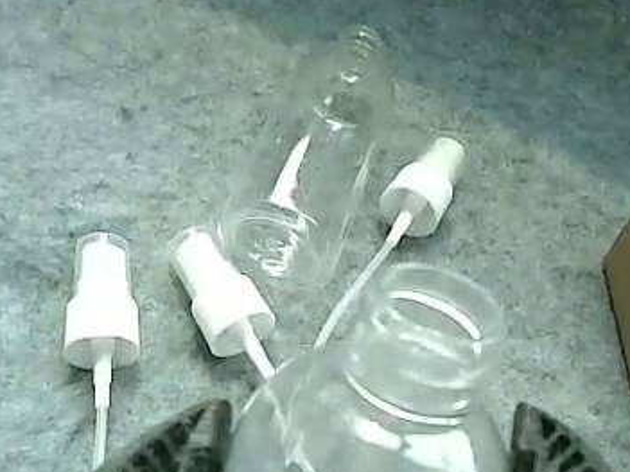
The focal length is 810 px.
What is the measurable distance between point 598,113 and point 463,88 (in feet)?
0.198

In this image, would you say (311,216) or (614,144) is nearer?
(311,216)

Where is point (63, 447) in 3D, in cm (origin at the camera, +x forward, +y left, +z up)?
(23.9, 7.5, -6.3)

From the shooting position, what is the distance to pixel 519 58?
37.2 cm

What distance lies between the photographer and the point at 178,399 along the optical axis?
0.832 feet

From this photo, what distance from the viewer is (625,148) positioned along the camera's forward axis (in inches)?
13.69

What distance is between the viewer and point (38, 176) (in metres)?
0.295

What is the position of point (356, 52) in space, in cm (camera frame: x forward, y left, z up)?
(35.8, -1.8, 8.0)

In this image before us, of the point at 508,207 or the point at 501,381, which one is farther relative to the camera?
the point at 508,207

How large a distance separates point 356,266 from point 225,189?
5.8 centimetres

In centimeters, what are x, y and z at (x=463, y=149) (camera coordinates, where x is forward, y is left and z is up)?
(31.6, -5.8, 3.3)

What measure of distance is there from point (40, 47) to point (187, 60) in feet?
0.193

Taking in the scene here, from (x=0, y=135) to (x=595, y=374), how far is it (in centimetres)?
23.2

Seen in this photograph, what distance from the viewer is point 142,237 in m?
0.286

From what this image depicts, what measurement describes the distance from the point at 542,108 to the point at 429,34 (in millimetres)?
62

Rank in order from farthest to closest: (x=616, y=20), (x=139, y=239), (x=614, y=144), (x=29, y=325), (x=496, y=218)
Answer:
(x=616, y=20)
(x=614, y=144)
(x=496, y=218)
(x=139, y=239)
(x=29, y=325)

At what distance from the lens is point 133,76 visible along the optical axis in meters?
0.331

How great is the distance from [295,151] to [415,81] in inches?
2.74

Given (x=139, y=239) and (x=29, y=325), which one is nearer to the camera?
(x=29, y=325)

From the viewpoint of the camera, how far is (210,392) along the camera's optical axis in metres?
0.256

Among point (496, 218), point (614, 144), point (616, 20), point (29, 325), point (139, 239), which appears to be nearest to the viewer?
point (29, 325)

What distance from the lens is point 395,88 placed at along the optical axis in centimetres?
34.9

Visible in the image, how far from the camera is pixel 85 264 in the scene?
0.262 m
